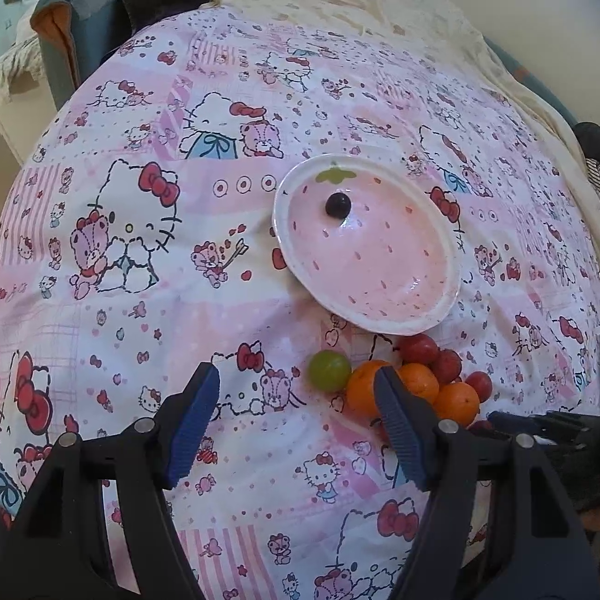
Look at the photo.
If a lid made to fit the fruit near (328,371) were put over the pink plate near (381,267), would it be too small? Yes.
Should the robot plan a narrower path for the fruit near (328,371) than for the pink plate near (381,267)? Yes.
